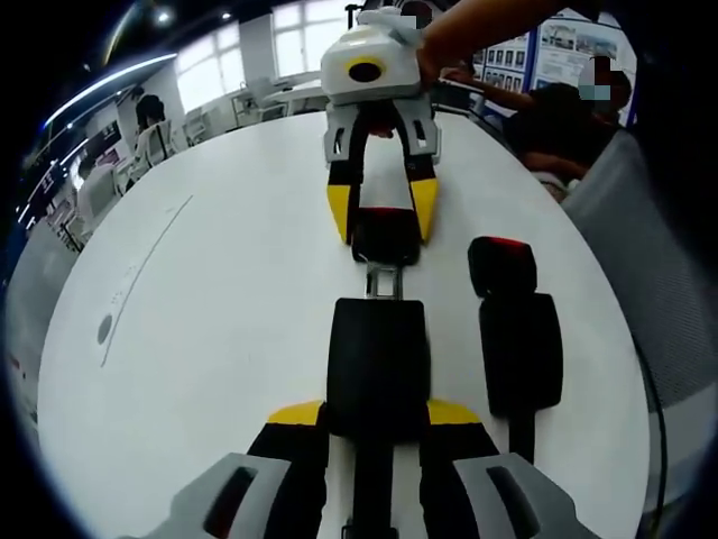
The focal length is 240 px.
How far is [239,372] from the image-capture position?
0.440 ft

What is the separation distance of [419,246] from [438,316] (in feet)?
0.191

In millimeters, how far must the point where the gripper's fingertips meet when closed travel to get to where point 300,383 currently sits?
48

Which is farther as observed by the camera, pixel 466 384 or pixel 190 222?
pixel 190 222

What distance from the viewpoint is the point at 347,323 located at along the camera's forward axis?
114 millimetres

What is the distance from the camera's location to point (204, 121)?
232.8cm

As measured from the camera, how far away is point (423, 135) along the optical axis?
0.166 m

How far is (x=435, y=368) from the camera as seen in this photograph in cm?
13.4

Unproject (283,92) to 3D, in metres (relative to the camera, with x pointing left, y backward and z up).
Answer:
(0.654, -1.268, 1.471)

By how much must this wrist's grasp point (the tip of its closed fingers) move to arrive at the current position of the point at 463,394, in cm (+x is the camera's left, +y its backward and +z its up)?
(-5.3, -0.8, -0.7)

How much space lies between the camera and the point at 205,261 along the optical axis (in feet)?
0.642

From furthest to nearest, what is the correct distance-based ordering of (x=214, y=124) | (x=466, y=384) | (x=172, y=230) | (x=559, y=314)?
1. (x=214, y=124)
2. (x=172, y=230)
3. (x=559, y=314)
4. (x=466, y=384)

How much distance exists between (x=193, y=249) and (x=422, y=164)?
0.247 metres

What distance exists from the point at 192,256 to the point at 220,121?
4.176 meters

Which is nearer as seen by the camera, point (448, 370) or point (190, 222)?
point (448, 370)

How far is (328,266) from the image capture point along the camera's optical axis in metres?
0.184

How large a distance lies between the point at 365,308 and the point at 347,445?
0.078m

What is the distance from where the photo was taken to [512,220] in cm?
21.7

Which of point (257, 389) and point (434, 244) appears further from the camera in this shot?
point (434, 244)

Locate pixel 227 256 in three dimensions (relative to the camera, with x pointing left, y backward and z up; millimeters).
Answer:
(136, -197, 28)

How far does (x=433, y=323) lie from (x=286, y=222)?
0.167 metres

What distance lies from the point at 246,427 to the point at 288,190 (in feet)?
0.818

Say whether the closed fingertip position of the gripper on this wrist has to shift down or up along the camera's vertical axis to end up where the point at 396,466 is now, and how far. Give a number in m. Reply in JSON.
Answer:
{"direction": "down", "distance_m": 0.040}

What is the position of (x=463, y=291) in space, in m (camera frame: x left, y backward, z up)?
(-0.071, -0.167, -0.004)

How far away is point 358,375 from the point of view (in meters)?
0.101

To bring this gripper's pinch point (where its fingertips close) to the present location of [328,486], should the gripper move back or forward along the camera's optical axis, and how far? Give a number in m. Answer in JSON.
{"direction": "back", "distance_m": 0.021}

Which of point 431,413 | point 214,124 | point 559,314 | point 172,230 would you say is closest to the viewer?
point 431,413
